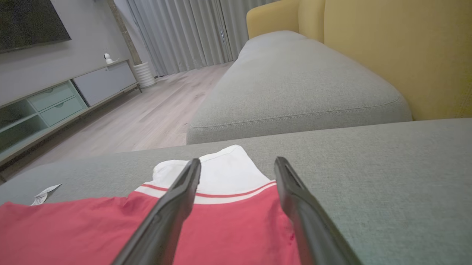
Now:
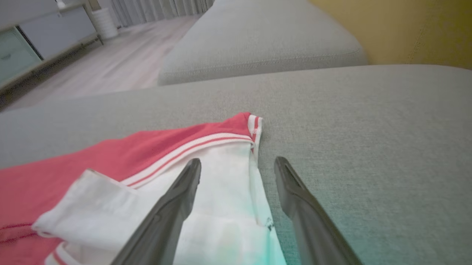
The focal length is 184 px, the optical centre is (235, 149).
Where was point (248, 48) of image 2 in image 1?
[277, 102]
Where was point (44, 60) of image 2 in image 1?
[90, 107]
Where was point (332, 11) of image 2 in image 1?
[359, 57]
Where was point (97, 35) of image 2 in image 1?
[137, 85]
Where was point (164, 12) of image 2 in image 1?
[195, 63]
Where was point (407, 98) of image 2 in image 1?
out of view
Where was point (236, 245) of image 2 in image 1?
out of view
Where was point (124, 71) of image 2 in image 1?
[158, 116]
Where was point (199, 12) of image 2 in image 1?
[225, 62]
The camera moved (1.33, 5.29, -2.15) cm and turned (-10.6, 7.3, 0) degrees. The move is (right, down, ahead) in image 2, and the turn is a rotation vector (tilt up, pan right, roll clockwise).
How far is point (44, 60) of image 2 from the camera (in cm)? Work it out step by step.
In image 1: (90, 107)
Lens distortion: too large to triangulate
Depth by eye ≈ 166.4 cm
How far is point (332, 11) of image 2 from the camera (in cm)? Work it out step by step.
In image 1: (359, 57)
Lens distortion: small
With the camera's turn undone = (359, 57) rotated by (10.6, -7.3, 0) degrees = (339, 19)
Parallax in y = 19 − 11 = 8 px, too small to triangulate
Depth by eye ≈ 67.3 cm
